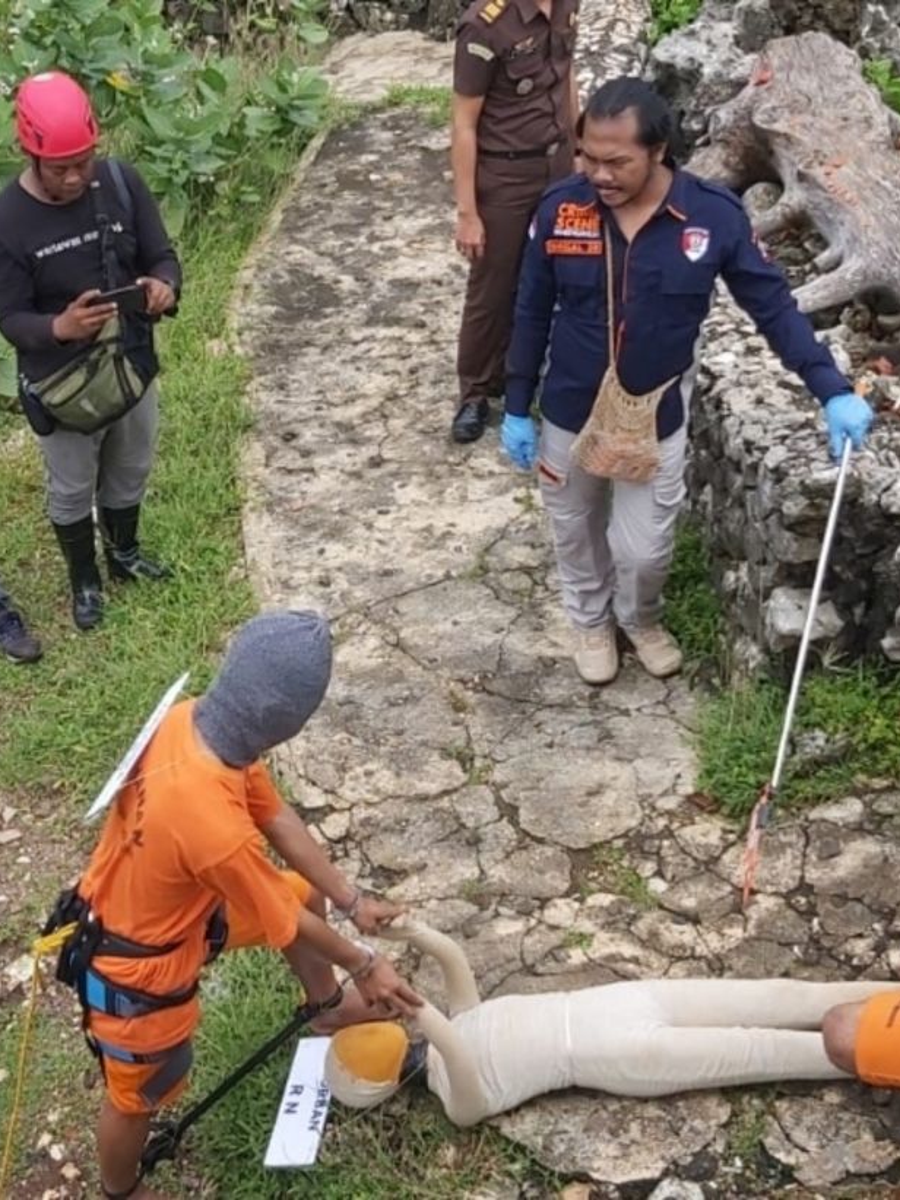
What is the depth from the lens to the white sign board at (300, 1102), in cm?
336.6
